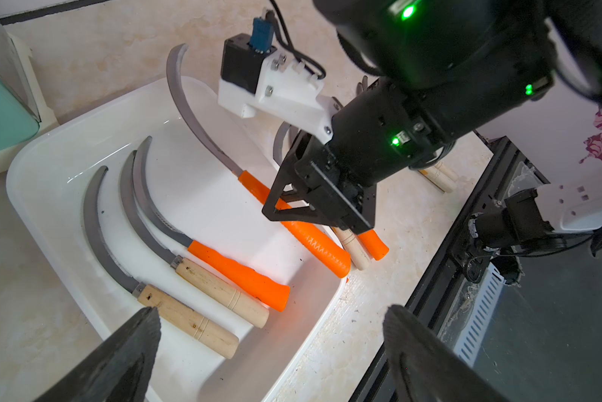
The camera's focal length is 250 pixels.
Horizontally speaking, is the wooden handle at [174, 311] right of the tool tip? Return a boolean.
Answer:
False
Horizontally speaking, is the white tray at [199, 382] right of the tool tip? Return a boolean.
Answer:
False
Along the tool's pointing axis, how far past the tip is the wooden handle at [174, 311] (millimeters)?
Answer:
135 mm
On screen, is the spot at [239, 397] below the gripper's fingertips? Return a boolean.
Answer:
True
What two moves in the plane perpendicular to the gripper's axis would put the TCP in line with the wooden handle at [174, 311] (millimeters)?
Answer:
109 mm left and 174 mm down
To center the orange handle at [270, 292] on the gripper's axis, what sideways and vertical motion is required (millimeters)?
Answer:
2 mm right and 187 mm down
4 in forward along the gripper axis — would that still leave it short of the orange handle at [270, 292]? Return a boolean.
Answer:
True
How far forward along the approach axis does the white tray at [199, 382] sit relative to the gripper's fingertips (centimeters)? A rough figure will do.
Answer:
10 cm
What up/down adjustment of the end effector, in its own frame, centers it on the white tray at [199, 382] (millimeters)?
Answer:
240 mm down
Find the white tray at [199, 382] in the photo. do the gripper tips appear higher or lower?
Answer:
Higher
